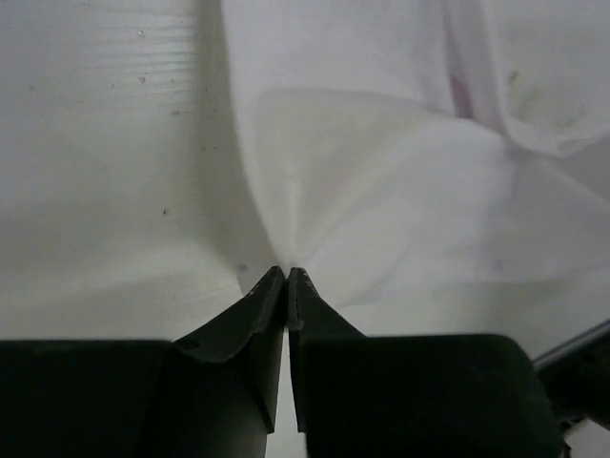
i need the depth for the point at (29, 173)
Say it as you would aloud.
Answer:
sixteen centimetres
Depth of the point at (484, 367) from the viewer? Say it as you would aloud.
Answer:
three centimetres
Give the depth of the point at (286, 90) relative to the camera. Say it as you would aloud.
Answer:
twenty centimetres
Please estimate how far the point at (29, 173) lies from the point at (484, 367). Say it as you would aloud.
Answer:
nineteen centimetres
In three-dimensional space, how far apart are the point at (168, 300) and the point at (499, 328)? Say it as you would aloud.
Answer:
thirty centimetres
